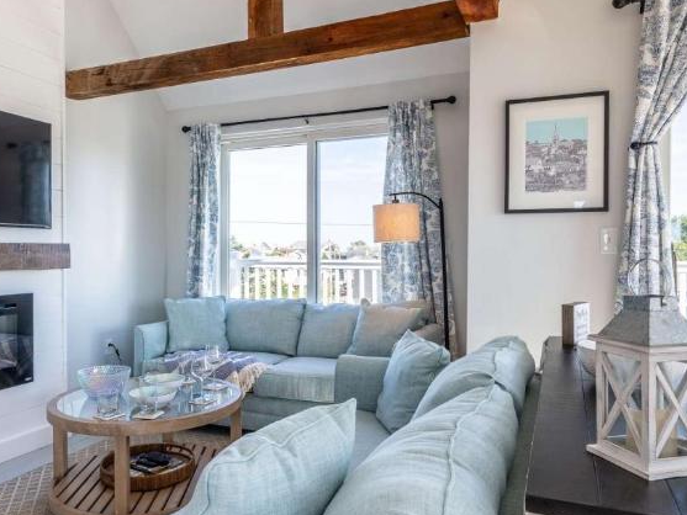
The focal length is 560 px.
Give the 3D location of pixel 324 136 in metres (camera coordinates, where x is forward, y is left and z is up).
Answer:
(4.76, 0.17, 1.03)

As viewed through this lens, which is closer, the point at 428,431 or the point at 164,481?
the point at 428,431

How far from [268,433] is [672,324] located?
2.39 ft

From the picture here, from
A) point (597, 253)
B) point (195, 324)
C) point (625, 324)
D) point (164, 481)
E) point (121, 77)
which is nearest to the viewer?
point (625, 324)

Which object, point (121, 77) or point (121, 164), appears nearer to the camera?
point (121, 77)

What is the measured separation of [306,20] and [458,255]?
207cm

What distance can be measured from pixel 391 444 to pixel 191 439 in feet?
8.77

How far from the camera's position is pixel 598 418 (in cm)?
107

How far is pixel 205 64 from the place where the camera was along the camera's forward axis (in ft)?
11.0

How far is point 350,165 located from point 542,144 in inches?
79.3

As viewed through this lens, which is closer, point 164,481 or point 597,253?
point 164,481

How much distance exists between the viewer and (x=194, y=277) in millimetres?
4917

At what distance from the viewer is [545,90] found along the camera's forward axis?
295 cm

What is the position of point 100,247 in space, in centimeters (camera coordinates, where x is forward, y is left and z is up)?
(440, 198, 9)

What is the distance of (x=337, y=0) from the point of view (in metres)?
3.98

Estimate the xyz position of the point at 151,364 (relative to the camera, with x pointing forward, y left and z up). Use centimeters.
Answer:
(382, 134, -74)

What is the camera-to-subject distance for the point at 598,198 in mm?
2907

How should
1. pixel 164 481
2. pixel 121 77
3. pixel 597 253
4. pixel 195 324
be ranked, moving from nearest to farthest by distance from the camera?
pixel 164 481 → pixel 597 253 → pixel 121 77 → pixel 195 324

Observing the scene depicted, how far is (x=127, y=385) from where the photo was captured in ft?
8.41

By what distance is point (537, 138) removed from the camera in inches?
117

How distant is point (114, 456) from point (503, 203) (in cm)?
227

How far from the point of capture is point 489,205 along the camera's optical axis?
3.08m

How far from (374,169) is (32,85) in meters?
2.56
